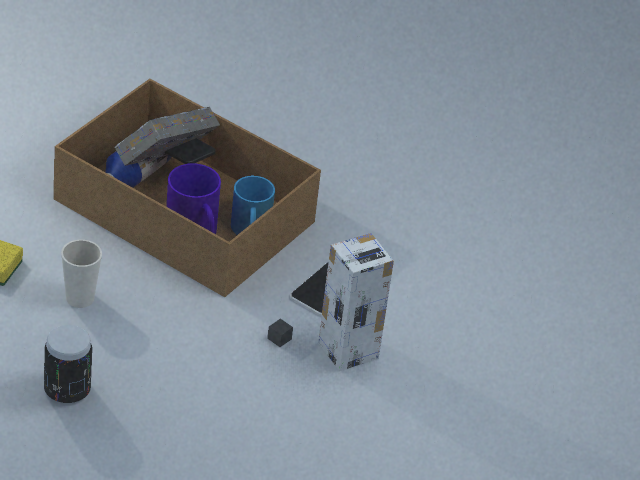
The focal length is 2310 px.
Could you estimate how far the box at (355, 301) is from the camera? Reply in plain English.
Looks like 370 cm.
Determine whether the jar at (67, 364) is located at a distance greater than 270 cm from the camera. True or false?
true
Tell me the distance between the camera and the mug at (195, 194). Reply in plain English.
403 cm, roughly.
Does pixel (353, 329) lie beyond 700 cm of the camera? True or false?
false
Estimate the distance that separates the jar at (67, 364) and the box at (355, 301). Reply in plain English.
They're about 47 cm apart.
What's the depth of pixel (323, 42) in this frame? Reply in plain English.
I'd say 448 cm.
